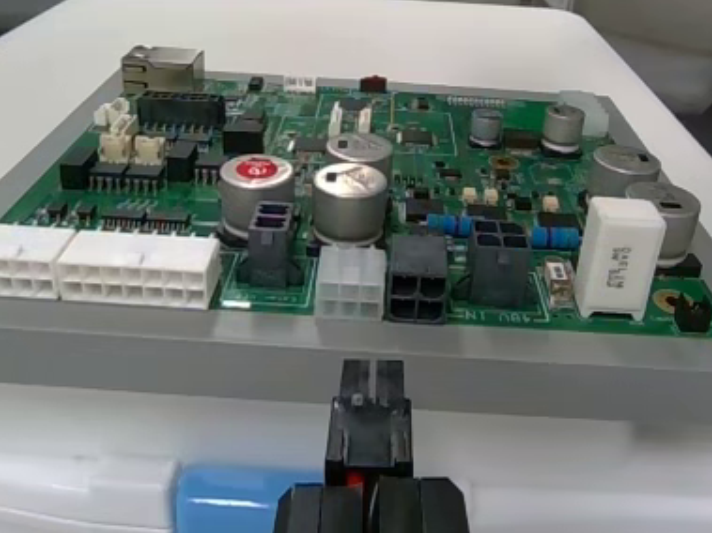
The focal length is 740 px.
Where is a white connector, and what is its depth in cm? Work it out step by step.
Location: (4, 261)
Edges: (16, 297), (21, 226)
Span in the image = sqrt((21 - 16)^2 + (297 - 226)^2) = 71 px
True span ≈ 1.5 cm
Depth = focal length * true span / span in the image = 740 * 1.5 / 71 = 15.6 cm
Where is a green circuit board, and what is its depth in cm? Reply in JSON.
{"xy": [444, 166], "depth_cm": 22.4}
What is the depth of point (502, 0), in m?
3.164
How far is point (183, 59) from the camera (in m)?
0.259
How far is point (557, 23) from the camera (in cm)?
103.6
